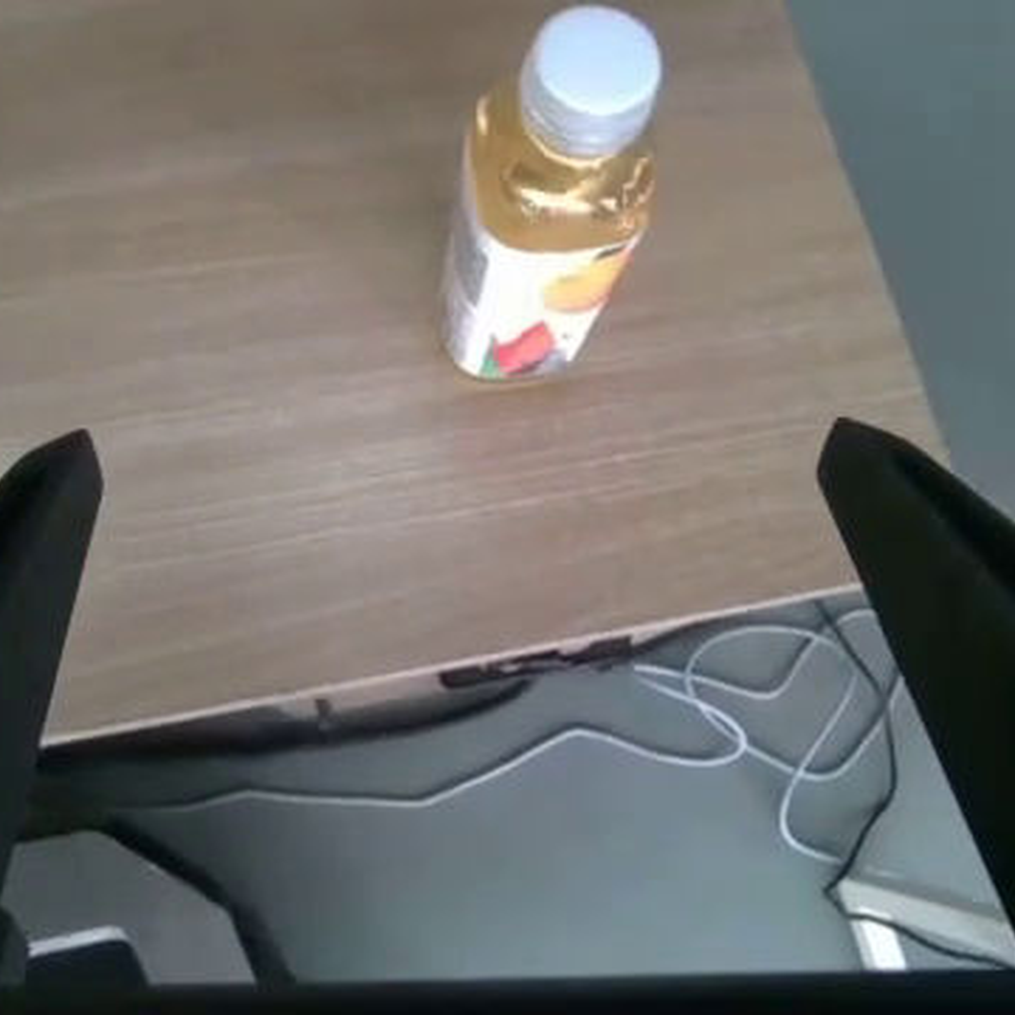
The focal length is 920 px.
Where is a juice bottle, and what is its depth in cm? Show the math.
Pixel: (559, 167)
Opposite edges: (462, 180), (646, 209)
Size in the image = sqrt((646 - 462)^2 + (209 - 180)^2) = 186 px
Physical size: about 6.2 cm
Depth = focal length * physical size / size in the image = 920 * 6.2 / 186 = 30.7 cm
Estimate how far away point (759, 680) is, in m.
1.110
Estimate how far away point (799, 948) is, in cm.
102.7
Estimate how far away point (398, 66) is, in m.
0.478
